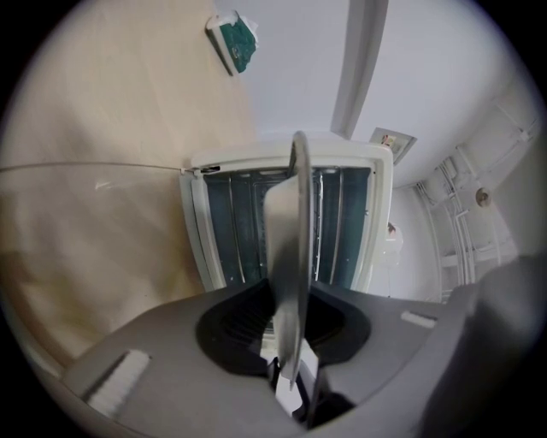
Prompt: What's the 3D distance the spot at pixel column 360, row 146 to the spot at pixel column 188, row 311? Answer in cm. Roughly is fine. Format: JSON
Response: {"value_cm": 20}

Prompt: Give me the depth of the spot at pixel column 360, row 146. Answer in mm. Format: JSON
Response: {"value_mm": 115}

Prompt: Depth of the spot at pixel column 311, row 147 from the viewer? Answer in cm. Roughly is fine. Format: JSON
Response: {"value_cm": 12}

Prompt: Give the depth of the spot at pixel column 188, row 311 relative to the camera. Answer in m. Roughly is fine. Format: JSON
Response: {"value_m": 0.05}

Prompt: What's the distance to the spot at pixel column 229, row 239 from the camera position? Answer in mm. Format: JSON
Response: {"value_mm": 211}

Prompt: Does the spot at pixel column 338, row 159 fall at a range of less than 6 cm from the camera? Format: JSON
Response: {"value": false}

